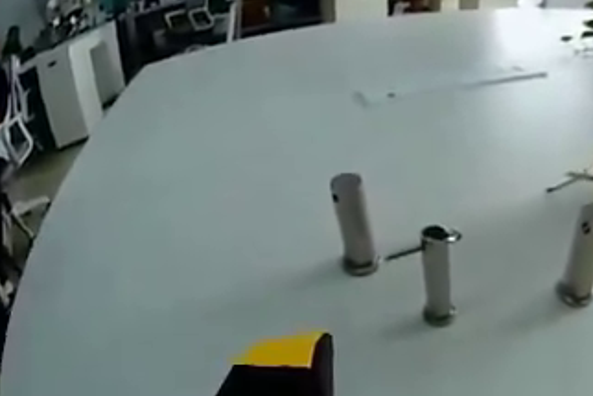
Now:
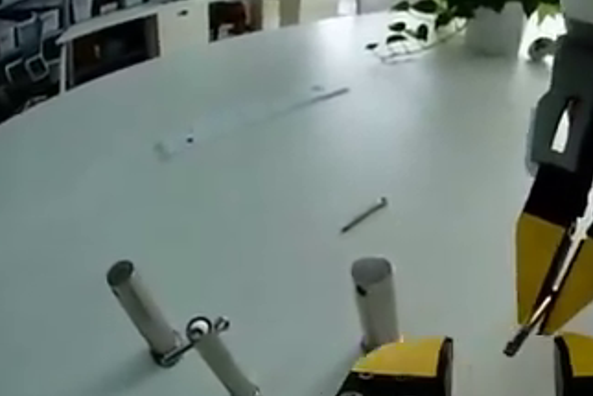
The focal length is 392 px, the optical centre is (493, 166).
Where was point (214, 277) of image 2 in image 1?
[419, 210]
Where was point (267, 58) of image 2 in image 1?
[463, 35]
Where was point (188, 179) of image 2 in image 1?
[393, 127]
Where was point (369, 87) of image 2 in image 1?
[566, 74]
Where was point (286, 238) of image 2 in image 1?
[492, 189]
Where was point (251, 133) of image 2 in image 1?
[454, 98]
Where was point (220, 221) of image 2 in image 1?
[426, 166]
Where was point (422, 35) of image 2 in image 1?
out of view
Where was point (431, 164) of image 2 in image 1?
out of view
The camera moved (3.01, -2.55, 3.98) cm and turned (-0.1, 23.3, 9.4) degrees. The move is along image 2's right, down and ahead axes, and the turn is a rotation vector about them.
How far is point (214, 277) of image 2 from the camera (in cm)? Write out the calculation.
In image 1: (419, 210)
Lens distortion: too large to triangulate
Depth by eye ≈ 21.3 cm
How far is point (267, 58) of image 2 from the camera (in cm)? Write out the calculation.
In image 1: (463, 35)
Lens distortion: too large to triangulate
Depth by eye ≈ 69.1 cm
